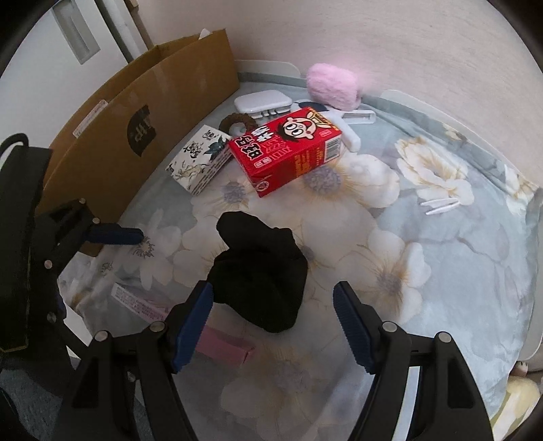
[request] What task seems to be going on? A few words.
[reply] picking up small items from a table
[request] Would you say the long pink box @ (217,343) is behind the white flat case @ (262,101), depth-wise, from the camera's view? True or false?
[reply] False
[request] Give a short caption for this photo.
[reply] Gripper above a cluttered floral tablecloth
[request] How far is it from the white tissue pack @ (200,163) over to the red carton @ (285,149)? In centimetres, please.
[reply] Approximately 8.0 cm.
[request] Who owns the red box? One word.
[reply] Unknown
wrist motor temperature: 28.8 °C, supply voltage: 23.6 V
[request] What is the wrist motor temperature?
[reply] The wrist motor temperature is 28.8 °C.
[request] Which has the larger distance to the camera, the black scrunchie @ (261,271) or the white tissue pack @ (200,163)?
[reply] Farther: the white tissue pack
